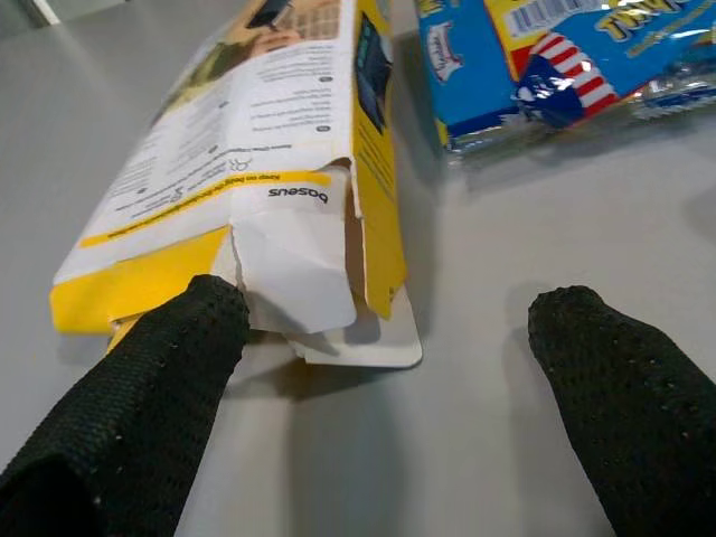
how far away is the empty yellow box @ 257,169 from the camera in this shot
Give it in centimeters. 11.2 centimeters.
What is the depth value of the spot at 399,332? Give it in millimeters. 108 millimeters.
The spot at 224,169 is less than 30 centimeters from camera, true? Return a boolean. True
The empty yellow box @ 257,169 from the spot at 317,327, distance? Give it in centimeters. 4.3 centimeters.
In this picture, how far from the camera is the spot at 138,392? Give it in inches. 2.4 inches.
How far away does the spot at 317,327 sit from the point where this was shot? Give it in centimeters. 9.9 centimeters.
